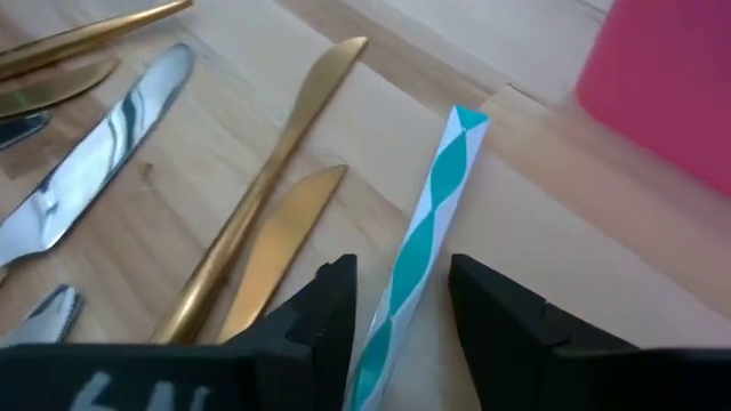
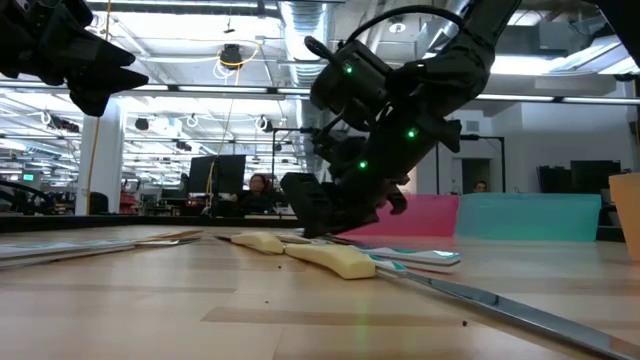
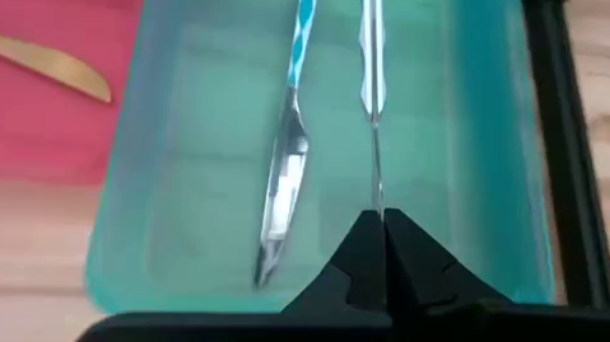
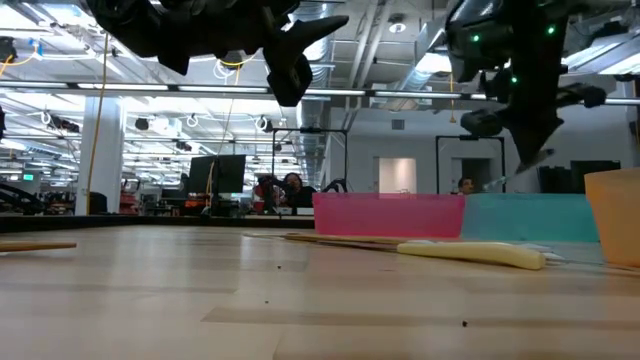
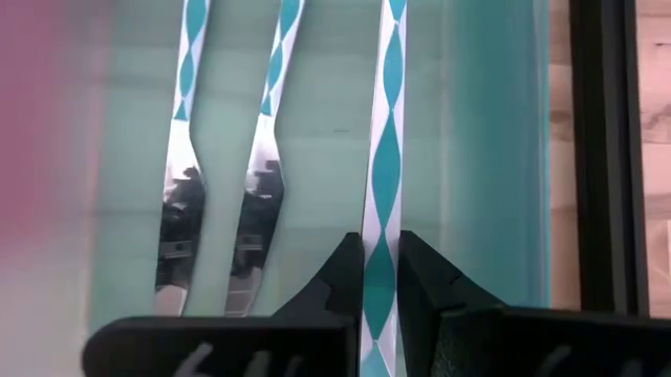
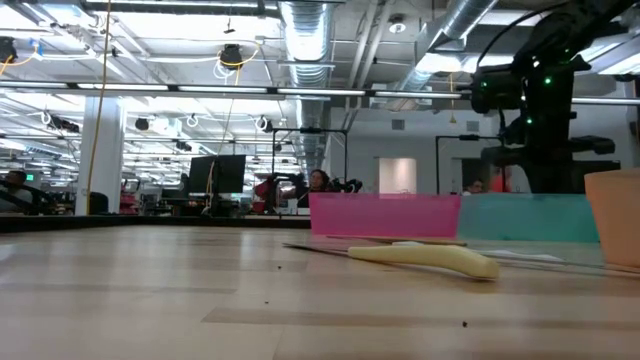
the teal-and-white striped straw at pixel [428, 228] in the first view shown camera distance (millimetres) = 119
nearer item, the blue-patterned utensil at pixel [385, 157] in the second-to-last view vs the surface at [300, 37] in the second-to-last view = blue-patterned utensil at pixel [385, 157] in the second-to-last view
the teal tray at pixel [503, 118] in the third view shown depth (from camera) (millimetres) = 240
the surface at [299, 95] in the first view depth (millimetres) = 152
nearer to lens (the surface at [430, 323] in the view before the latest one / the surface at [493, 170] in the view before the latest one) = surface at [430, 323] in the view before the latest one
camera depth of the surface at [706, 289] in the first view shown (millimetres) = 118
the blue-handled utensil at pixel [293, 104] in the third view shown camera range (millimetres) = 248
